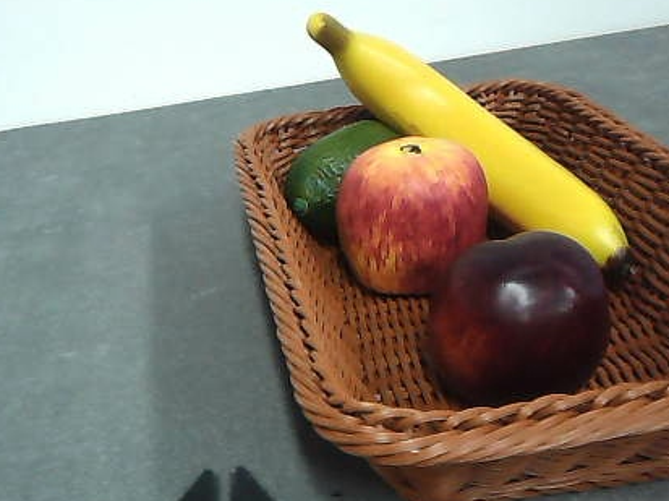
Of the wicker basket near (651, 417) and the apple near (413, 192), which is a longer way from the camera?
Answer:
The apple.
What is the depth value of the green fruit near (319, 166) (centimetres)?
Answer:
Around 38.3 centimetres.
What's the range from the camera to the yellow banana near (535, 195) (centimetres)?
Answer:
Around 34.9 centimetres.
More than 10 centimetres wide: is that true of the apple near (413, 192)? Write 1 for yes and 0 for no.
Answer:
0
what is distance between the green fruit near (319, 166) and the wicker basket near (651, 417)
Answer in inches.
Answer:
Around 8.6 inches.
